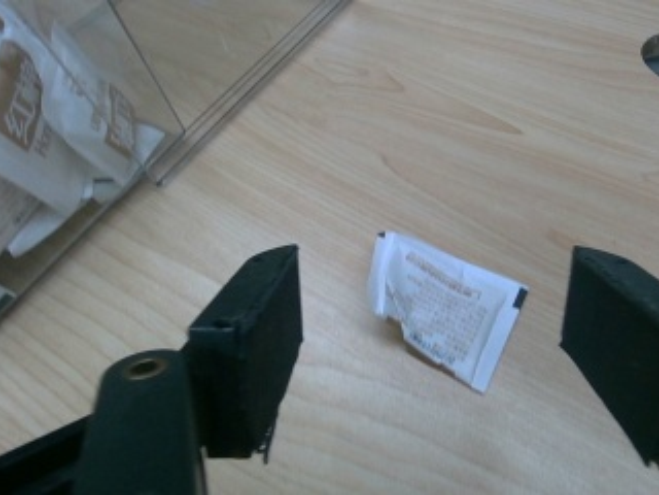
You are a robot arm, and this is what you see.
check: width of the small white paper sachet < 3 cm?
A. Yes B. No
B
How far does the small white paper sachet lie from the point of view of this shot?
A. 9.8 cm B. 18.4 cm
B
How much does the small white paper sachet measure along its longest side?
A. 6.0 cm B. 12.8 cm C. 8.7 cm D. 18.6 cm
A
